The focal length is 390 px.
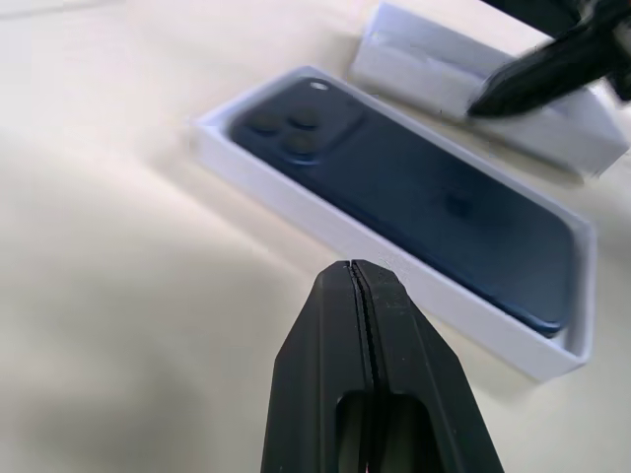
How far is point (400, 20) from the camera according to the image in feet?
0.94

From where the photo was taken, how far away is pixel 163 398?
106 mm

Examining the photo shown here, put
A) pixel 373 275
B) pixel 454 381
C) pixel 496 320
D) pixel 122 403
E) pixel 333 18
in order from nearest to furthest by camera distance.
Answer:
pixel 454 381
pixel 373 275
pixel 122 403
pixel 496 320
pixel 333 18

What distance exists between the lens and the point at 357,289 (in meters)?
0.08

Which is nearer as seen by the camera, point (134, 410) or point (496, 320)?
point (134, 410)

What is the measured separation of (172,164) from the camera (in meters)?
0.16

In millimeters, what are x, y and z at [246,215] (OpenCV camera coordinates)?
(-27, -9, 151)

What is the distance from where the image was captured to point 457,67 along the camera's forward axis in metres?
0.29

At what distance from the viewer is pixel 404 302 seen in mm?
73

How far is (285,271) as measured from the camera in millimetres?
141

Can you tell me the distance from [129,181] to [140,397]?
8.1cm

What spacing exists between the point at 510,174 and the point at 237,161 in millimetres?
171

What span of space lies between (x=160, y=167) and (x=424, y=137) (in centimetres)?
12.1

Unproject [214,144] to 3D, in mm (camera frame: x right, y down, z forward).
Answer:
(-39, -36, 150)

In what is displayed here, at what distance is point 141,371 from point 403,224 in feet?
0.32

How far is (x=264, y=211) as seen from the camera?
15.5cm

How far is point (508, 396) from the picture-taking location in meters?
0.14

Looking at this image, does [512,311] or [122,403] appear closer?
[122,403]

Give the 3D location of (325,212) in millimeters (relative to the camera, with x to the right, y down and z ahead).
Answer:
(3, -10, 146)

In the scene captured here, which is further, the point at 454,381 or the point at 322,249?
the point at 322,249

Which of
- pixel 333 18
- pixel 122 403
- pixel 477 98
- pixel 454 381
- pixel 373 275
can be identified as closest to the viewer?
pixel 454 381

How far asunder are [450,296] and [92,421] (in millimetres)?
113

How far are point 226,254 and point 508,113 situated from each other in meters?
0.18
